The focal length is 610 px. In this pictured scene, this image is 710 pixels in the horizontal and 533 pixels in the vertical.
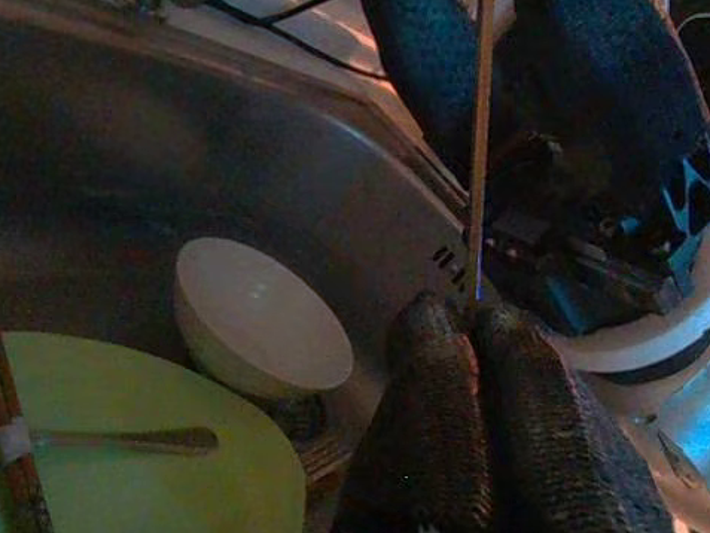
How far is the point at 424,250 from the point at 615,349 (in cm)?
37.5

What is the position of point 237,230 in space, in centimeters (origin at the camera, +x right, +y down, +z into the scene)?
(-9.9, -3.0, 52.1)

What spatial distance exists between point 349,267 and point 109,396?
255 mm

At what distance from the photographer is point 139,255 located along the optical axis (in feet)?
1.46

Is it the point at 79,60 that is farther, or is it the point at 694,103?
the point at 79,60

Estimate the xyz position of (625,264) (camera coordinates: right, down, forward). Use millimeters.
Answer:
(66, 0, 143)

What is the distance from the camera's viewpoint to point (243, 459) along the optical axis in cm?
36.8

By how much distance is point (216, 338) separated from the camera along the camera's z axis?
376mm

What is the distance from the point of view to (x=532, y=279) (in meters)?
0.16

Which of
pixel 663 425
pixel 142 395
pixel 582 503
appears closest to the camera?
pixel 582 503

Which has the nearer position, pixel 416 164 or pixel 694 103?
pixel 694 103

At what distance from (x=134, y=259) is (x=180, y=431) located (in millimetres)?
138

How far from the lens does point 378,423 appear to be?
0.230 feet

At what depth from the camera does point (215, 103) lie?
1.528 ft

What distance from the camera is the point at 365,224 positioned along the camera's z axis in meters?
0.55

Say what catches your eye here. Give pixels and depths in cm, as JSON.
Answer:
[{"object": "white bowl", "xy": [256, 320], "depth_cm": 45.6}]

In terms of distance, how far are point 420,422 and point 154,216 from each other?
1.447ft

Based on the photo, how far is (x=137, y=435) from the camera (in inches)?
13.76
